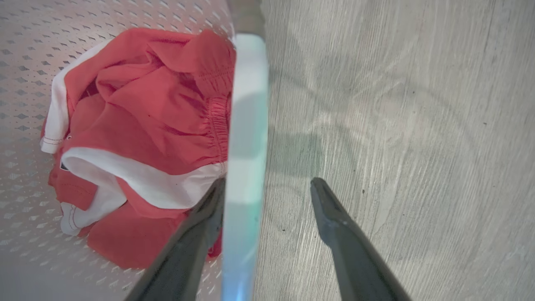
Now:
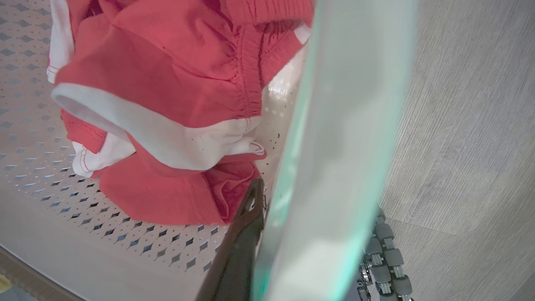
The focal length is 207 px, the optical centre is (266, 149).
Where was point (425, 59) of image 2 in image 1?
[424, 179]
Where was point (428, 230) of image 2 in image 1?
out of view
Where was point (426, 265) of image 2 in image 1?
out of view
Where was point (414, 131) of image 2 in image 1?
[433, 283]
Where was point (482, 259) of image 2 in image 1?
out of view
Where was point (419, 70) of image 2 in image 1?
[418, 195]
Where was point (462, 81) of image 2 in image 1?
[493, 200]
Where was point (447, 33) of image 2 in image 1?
[450, 133]
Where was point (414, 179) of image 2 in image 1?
out of view
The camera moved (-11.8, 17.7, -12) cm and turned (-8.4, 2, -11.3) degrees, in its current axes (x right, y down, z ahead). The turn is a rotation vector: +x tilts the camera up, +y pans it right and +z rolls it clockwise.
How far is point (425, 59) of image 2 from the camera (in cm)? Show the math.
Match in image 1: (424, 179)
Lens distortion: small
With the camera's turn undone = (424, 179) rotated by (8.4, -2, 11.3) degrees = (404, 177)
Parallax in y = 177 - 59 = 118 px
Pixels from centre = 177 - 149 = 28 px
Depth = (focal length · move down - pixels from centre · move ahead) / parallax = (207 · 17.7 - 28 · (-12)) / 118 = (3663.9 - (-336)) / 118 = 3999.9 / 118 = 33.9 cm
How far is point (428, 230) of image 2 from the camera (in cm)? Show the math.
Match in image 1: out of view, so can't triangulate
Depth ≈ 40.3 cm
